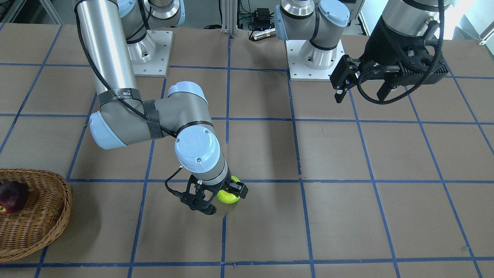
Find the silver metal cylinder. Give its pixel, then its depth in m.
(266, 33), 1.184 m
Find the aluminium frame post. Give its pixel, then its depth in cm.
(229, 7), 109.0 cm
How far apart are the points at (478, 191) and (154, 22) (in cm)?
122.6
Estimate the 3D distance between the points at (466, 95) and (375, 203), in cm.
66.5
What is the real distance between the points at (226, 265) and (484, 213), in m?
0.81
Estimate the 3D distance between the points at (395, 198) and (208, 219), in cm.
59.3
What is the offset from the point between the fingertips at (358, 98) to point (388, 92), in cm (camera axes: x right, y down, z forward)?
4.8, -0.8, -2.3
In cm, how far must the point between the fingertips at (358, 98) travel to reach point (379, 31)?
15.9
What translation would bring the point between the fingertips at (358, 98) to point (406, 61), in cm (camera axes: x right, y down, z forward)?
-0.5, -2.3, -17.4
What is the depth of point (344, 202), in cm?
83.5
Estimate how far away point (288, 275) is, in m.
0.73
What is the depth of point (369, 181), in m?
0.87
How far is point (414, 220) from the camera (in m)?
0.82
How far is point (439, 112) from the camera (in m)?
1.03
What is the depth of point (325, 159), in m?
0.91
